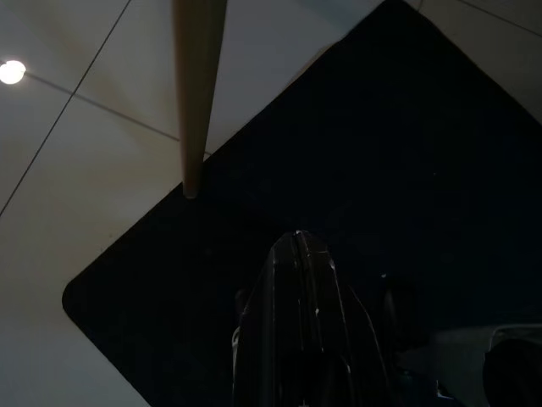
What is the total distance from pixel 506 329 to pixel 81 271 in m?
0.665

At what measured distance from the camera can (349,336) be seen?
71mm

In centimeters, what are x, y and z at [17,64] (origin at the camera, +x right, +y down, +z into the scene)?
(-52.6, -28.5, 67.7)

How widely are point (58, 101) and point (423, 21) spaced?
33.76 inches

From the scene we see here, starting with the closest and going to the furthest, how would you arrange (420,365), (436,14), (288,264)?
(288,264) → (420,365) → (436,14)

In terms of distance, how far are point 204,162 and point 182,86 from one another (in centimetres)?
34.1

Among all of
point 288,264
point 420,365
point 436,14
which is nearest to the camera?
point 288,264

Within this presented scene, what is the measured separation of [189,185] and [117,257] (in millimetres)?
201

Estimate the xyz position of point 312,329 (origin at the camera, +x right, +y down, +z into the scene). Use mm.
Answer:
(9, 27, 70)

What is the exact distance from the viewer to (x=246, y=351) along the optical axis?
7.5cm

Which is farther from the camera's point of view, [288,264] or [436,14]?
[436,14]

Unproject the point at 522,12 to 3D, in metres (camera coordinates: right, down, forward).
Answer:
(0.656, -0.499, 0.861)

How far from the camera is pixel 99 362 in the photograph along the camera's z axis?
58.3 cm

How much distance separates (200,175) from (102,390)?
0.417 metres

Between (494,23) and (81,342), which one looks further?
(494,23)

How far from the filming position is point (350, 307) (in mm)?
77

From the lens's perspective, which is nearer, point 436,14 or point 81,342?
point 81,342

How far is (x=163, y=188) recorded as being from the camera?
0.651 meters

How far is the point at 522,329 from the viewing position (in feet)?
1.211

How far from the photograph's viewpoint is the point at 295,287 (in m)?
0.079

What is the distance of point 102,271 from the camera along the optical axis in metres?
0.614

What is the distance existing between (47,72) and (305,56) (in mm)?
548

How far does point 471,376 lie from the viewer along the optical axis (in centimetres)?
38.2
